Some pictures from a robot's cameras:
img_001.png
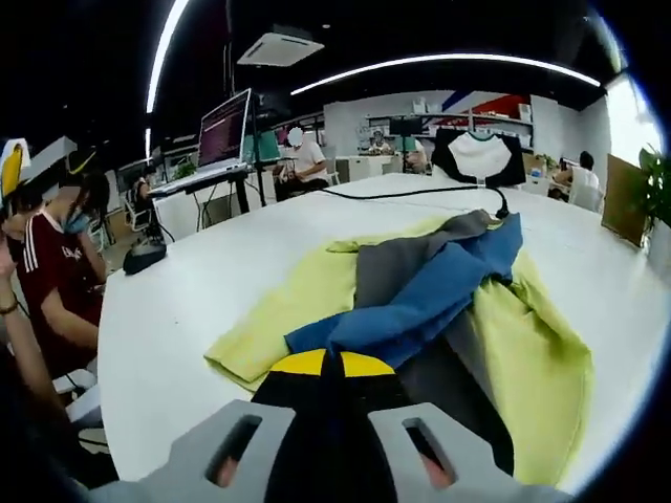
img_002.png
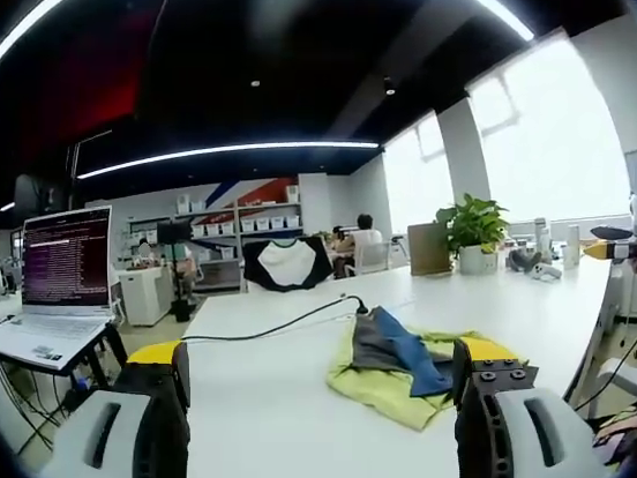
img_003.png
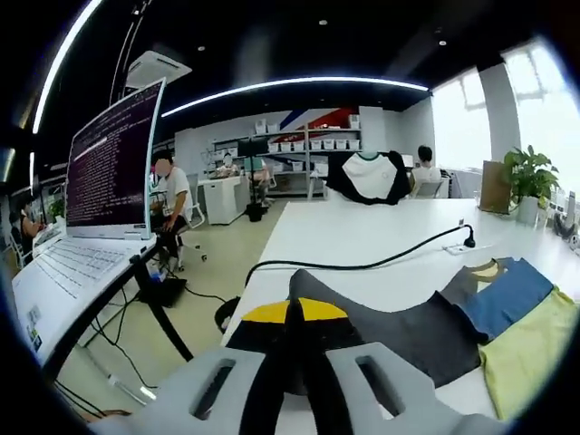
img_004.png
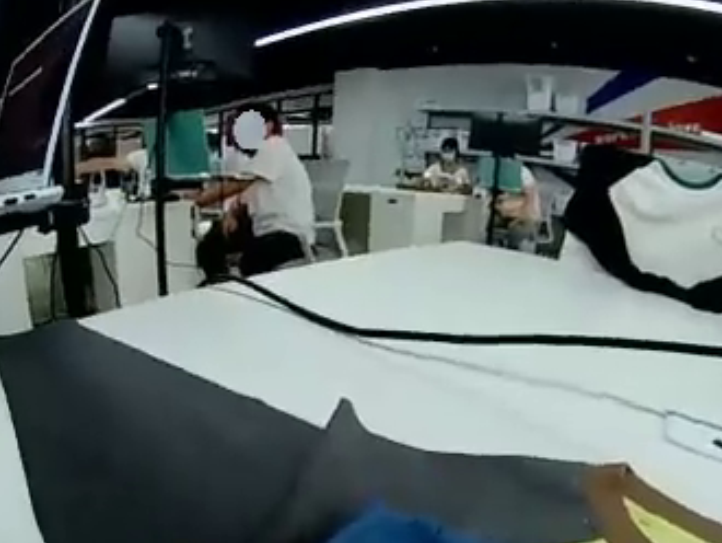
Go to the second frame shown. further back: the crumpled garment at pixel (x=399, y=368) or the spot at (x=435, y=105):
The spot at (x=435, y=105).
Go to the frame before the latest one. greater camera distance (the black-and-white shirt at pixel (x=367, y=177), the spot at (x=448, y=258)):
The black-and-white shirt at pixel (x=367, y=177).
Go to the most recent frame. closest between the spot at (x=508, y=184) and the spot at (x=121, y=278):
The spot at (x=121, y=278).
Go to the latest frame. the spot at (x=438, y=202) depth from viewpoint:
356.0 centimetres.
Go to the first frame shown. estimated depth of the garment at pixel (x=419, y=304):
14.4 centimetres.
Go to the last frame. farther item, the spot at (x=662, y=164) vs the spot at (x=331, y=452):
The spot at (x=662, y=164).
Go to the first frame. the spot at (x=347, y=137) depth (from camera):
563.1 centimetres.
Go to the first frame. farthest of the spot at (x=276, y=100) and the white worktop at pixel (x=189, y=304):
The spot at (x=276, y=100).
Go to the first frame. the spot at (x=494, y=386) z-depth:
8.3 centimetres.
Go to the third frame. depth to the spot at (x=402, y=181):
93.0 centimetres.
